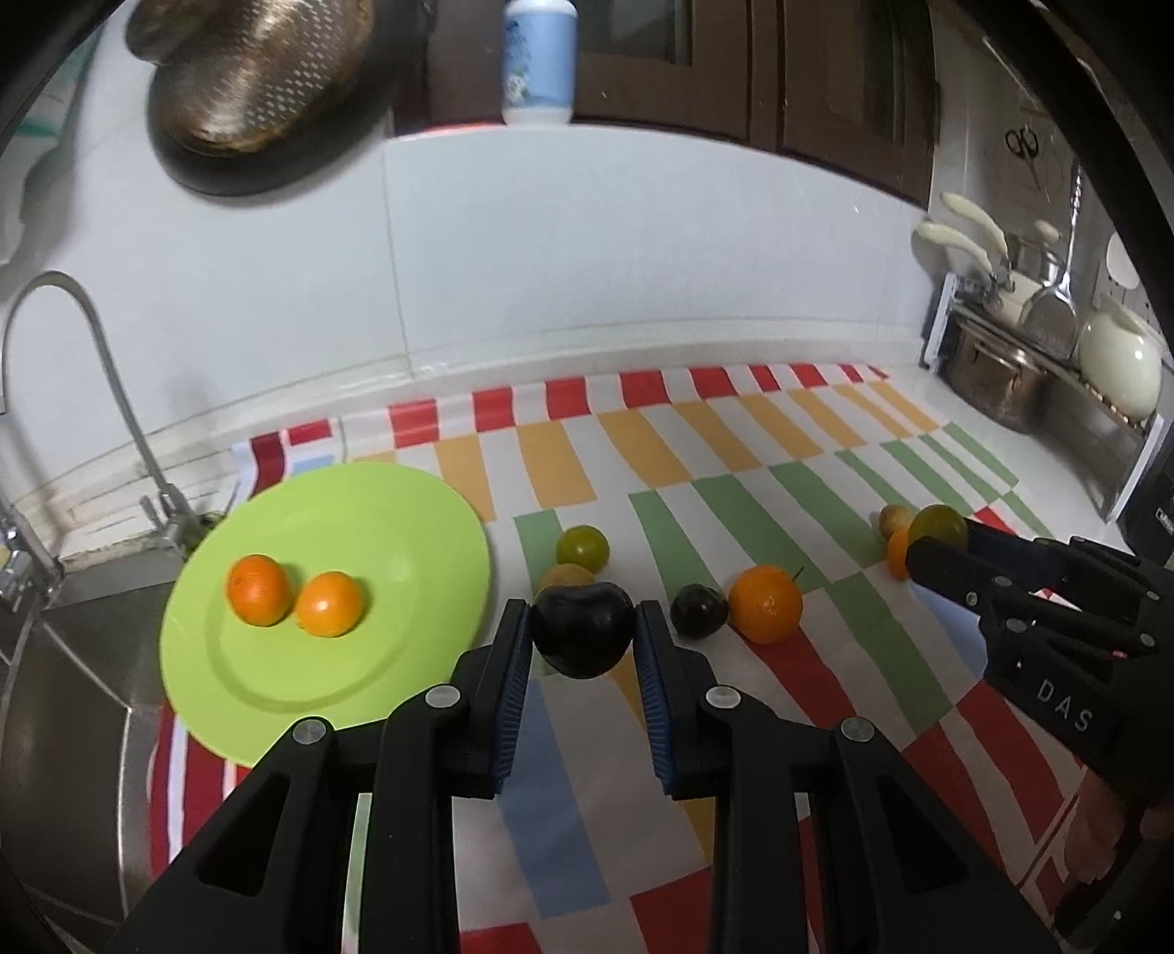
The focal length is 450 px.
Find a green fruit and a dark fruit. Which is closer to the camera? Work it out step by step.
Green fruit: at (580, 544), depth ≈ 24.0 cm
Dark fruit: at (580, 627), depth ≈ 10.9 cm
Compare the depths: 10.9 < 24.0
Answer: dark fruit
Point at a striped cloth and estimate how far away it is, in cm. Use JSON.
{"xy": [706, 475], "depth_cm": 32.0}
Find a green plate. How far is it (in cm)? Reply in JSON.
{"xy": [389, 525], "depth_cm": 26.6}
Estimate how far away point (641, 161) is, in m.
0.297
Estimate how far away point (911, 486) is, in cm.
31.3
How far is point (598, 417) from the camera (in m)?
0.380
